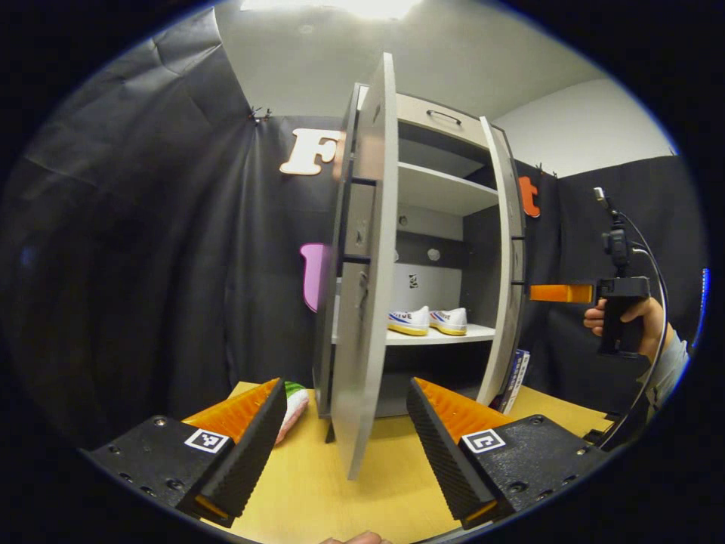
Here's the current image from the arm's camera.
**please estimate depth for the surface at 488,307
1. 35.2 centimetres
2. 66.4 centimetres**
2

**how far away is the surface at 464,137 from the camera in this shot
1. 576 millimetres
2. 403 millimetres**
1

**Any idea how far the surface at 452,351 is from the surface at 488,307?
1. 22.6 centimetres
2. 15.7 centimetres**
1

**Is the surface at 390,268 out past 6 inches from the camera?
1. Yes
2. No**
1

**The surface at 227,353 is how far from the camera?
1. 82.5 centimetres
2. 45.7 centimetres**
1

